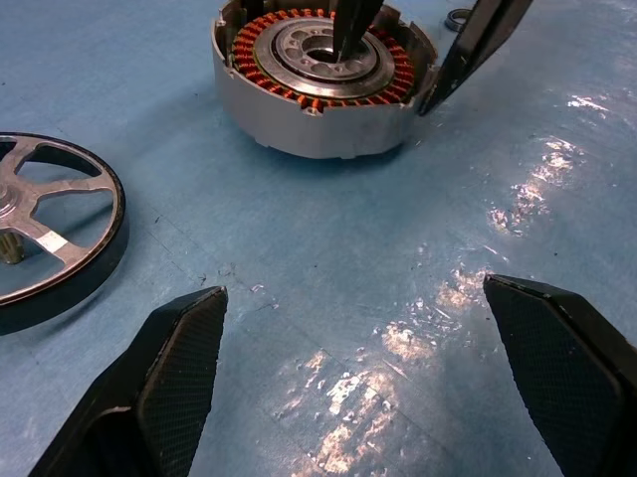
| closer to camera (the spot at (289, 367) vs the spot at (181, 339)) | The spot at (181, 339) |
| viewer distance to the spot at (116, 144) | 0.181 metres |
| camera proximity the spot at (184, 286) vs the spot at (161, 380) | The spot at (161, 380) |
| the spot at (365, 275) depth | 0.141 metres |
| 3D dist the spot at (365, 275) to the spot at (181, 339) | 0.079 metres |
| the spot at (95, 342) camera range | 0.129 metres |
